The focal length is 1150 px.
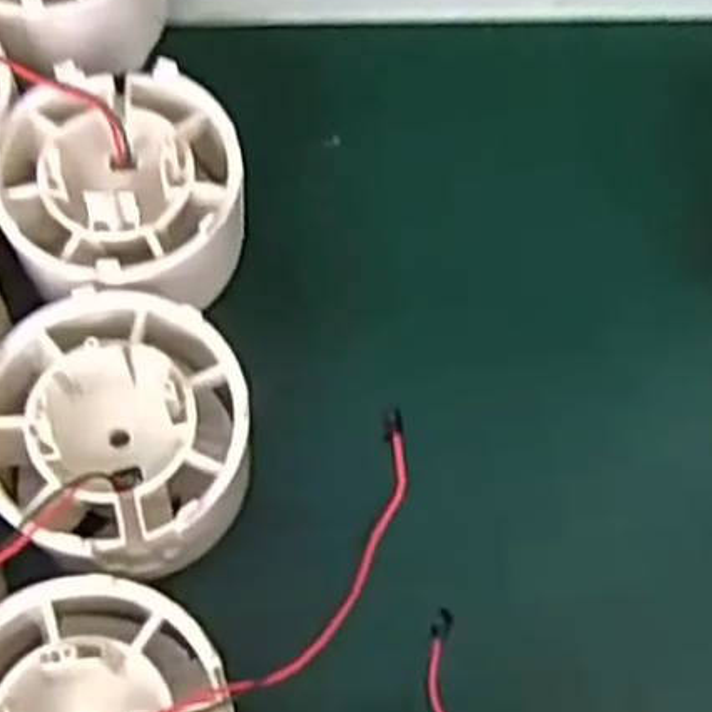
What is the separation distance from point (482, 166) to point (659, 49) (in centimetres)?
5.4

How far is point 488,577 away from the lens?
0.965ft

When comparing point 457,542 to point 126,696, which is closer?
point 126,696

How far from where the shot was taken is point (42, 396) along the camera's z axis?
0.721ft

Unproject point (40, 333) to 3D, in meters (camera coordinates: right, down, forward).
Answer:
(-0.062, -0.004, 0.224)

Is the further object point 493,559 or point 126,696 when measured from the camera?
point 493,559

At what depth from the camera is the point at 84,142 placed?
0.810 ft

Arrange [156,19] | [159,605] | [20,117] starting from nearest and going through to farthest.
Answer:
[159,605] < [20,117] < [156,19]

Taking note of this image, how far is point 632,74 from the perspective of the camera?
297 millimetres

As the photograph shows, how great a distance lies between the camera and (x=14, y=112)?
0.788ft

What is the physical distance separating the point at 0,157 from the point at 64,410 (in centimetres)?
5.5

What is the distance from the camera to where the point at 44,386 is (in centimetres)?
22.0

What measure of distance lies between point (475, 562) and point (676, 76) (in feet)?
0.443

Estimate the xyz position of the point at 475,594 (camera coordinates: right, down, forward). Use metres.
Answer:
(0.030, 0.060, 0.293)

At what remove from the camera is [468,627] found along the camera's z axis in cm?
29.1

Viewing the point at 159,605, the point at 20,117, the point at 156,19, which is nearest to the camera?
the point at 159,605

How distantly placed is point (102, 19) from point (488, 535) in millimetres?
158

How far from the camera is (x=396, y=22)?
0.297 m

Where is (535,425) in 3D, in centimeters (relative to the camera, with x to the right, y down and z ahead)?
(4.6, 1.8, 29.9)

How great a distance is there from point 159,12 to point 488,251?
0.103 metres

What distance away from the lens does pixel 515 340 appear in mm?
300

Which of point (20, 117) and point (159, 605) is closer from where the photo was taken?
point (159, 605)

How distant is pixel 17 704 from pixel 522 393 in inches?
5.98
